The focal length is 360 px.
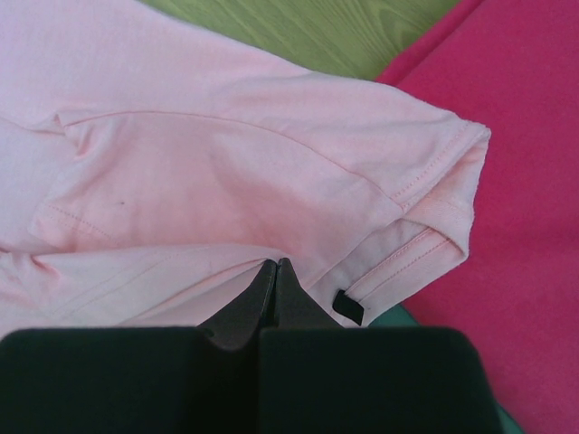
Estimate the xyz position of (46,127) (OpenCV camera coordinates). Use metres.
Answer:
(-0.153, -0.057, 0.219)

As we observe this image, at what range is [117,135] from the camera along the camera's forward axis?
21.9 cm

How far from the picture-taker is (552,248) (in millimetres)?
185

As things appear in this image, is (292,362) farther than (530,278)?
No

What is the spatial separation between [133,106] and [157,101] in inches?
0.61

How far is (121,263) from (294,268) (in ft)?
0.367

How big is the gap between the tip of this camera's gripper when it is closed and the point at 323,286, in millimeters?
74

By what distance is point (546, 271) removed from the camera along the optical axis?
0.605 ft

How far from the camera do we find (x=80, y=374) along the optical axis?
3.2 cm

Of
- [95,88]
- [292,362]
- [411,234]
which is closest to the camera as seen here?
[292,362]

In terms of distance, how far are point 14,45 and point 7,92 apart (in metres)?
0.028

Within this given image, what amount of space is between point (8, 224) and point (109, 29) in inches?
5.47

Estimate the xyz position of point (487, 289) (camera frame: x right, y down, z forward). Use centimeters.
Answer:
(9.9, 3.6, 17.9)

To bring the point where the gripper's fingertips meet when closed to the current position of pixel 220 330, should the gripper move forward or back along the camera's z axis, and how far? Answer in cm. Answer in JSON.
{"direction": "back", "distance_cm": 7.2}

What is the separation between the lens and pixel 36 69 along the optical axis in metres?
0.215

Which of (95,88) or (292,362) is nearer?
(292,362)

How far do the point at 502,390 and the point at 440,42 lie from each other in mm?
191

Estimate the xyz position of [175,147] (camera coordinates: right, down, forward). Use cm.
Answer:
(-7.4, -4.5, 22.6)

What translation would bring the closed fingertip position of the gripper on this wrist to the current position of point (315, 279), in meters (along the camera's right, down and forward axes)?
(0.020, 0.017, 0.065)

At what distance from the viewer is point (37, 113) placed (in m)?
0.218

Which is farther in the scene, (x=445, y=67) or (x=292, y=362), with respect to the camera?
(x=445, y=67)

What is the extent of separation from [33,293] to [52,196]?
6.7 centimetres

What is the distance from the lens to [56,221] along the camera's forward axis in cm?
22.2

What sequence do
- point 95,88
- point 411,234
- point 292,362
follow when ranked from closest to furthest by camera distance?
point 292,362, point 411,234, point 95,88

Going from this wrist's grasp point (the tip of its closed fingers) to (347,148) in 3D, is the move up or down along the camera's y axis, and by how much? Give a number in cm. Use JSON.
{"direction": "up", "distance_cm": 5.6}

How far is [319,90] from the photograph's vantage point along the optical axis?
0.196 metres

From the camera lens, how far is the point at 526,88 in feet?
0.598
